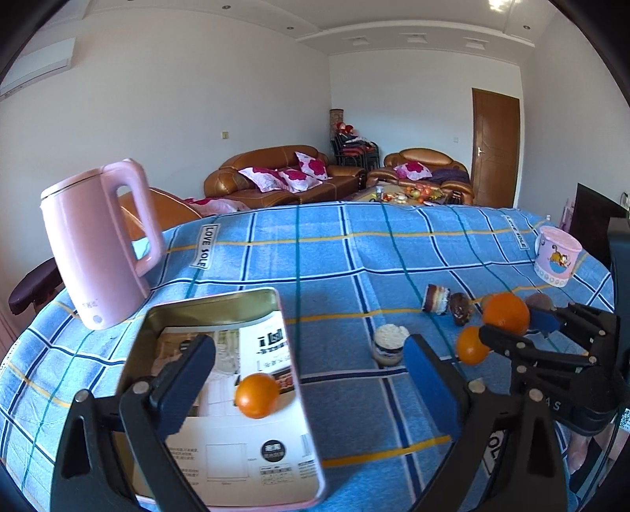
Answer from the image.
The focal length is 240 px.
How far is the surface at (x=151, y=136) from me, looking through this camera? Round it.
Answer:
1.6 m
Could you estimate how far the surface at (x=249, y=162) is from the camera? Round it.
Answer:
2.4 m
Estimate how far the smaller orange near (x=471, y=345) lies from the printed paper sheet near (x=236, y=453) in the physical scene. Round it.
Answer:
0.2 m
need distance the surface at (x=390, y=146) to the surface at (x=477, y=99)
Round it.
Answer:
1.9 m
